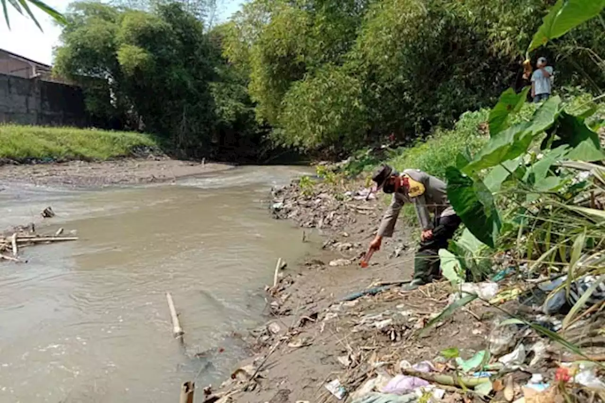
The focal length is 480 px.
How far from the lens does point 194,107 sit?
1006 inches

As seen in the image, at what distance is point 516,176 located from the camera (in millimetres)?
2385

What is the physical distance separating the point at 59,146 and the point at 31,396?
55.8 feet

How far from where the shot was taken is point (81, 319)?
4945 mm

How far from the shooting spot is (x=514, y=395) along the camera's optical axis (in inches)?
80.7

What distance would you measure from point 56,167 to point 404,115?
12200 millimetres

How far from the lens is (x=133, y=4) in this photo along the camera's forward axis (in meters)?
27.0

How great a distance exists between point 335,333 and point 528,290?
4.36 feet

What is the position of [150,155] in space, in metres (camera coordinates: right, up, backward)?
(-7.03, 2.12, -22.34)

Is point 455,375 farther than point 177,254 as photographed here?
No

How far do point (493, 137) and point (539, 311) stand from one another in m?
1.07

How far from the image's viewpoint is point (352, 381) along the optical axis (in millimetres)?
2736

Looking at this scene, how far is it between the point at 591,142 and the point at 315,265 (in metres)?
4.33

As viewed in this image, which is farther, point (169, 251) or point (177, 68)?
point (177, 68)

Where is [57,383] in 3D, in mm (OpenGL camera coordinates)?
(-1899, -1416, -3748)

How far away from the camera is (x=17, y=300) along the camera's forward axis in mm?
5492

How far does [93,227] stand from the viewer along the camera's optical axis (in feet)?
29.6

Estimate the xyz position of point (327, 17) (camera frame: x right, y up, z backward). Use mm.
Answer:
(765, 5563, -14609)

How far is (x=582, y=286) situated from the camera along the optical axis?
2547 mm

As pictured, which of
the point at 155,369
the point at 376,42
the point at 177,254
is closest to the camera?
the point at 155,369

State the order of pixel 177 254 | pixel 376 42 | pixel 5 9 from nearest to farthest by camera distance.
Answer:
pixel 5 9
pixel 177 254
pixel 376 42

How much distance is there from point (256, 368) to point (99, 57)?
77.3 ft

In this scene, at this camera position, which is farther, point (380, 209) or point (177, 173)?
point (177, 173)
